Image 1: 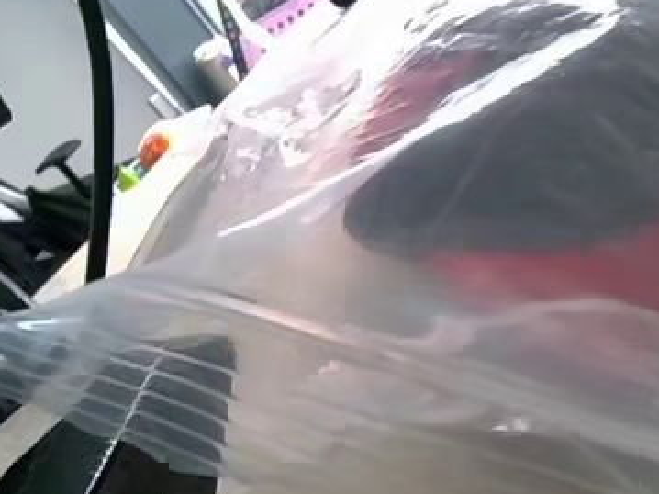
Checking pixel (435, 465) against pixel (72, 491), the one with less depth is pixel (72, 491).
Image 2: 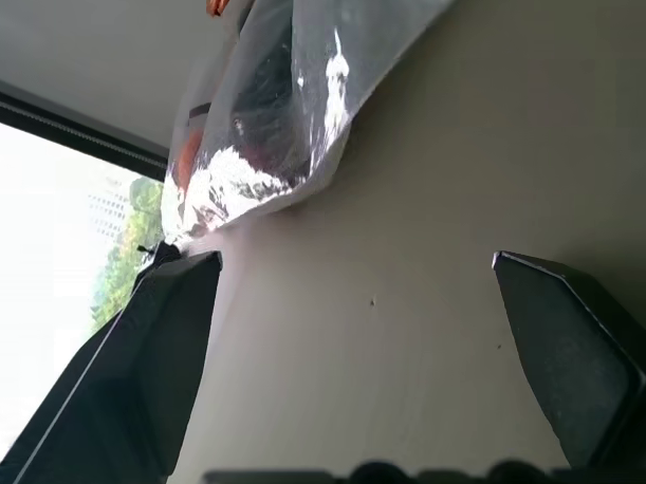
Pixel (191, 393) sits 3.2 inches from the camera.
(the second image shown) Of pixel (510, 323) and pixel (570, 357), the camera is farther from pixel (510, 323).
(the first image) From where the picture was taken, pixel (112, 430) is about 2.5 inches away.
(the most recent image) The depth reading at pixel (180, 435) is 3.0 inches.
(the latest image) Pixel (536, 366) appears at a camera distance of 3.4 inches.
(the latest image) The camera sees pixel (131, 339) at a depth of 2.5 inches.
